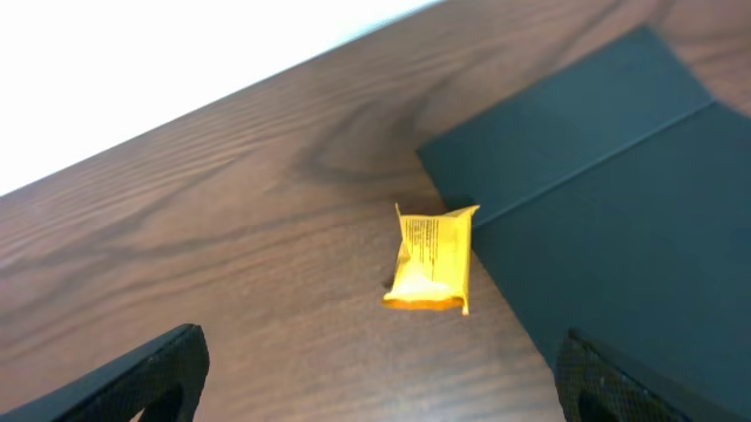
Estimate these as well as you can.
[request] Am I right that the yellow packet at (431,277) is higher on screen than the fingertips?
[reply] Yes.
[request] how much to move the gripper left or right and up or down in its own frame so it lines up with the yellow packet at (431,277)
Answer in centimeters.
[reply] Aligning the claw with the yellow packet at (431,277) in the end effector's frame takes 3.4 cm to the right and 7.4 cm down.
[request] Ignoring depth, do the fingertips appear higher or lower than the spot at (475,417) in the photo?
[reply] In the photo, the fingertips appear higher than the spot at (475,417).
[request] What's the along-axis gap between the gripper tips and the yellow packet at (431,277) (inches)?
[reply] The gripper's remaining advance to be level with the yellow packet at (431,277) is 5.2 in.
